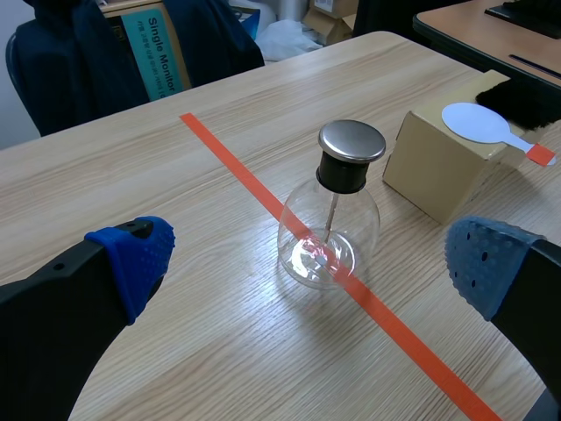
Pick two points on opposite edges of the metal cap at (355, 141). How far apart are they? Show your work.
True size ≈ 4.8 cm
Edges: (318, 141), (385, 141)
Size in pixels = 385 - 318 = 67 px
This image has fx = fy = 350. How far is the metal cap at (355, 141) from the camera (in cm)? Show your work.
Depth = focal length × true size / size in pixels = 350 × 4.8 / 67 = 25.1 cm
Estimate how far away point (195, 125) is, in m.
0.505
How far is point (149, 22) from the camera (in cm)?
53.7
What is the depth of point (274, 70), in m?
0.619
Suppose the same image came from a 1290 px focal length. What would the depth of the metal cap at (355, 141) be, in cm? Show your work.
Depth = focal length × true size / size in pixels = 1290 × 4.8 / 67 = 92.4 cm
